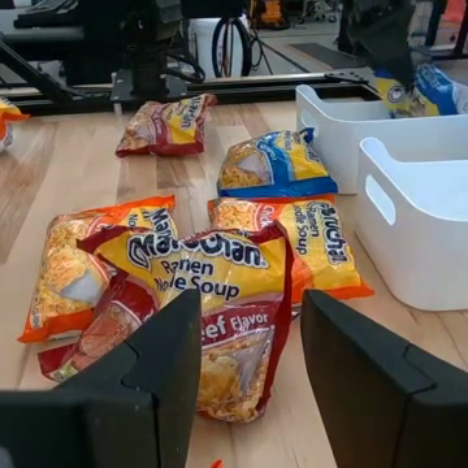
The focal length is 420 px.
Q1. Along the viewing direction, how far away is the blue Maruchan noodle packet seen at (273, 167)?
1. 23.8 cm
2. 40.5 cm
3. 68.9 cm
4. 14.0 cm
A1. 2.

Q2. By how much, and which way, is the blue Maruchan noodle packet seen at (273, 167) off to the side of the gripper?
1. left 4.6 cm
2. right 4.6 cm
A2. 2.

